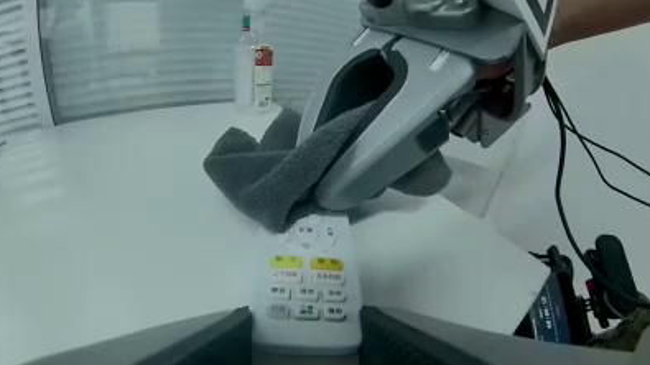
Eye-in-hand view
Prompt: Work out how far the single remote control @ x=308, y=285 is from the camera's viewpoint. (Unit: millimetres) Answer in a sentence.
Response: The single remote control @ x=308, y=285 appears at a camera distance of 105 millimetres.

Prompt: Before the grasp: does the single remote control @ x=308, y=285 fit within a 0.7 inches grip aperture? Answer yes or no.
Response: no

